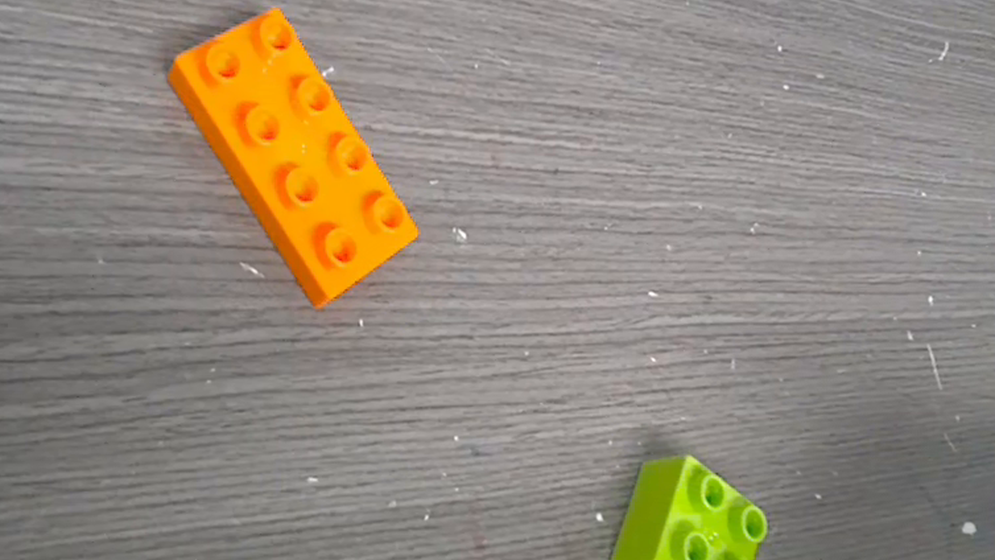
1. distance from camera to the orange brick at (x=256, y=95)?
21.3 centimetres
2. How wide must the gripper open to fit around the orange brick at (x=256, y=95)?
3.3 centimetres
